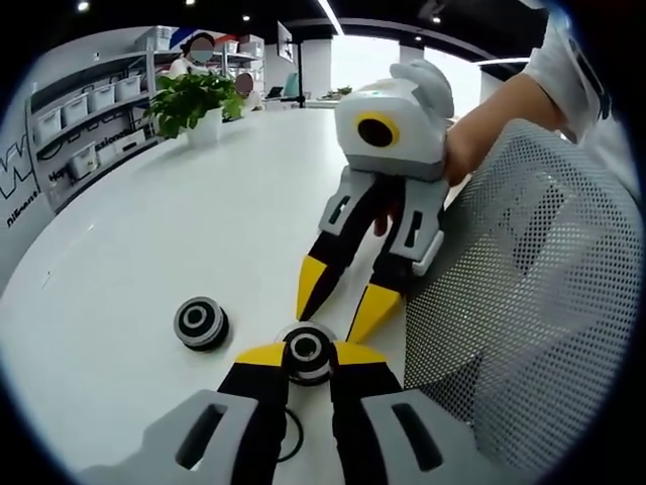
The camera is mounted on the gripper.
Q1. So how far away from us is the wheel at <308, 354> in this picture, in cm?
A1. 12.0 centimeters.

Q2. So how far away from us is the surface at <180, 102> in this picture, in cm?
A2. 45.7 centimeters.

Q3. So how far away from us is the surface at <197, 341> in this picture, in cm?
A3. 11.9 centimeters.

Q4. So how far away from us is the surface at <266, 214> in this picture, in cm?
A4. 26.7 centimeters.

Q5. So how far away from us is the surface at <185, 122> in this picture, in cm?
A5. 51.4 centimeters.

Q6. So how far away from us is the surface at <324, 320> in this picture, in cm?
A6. 15.8 centimeters.

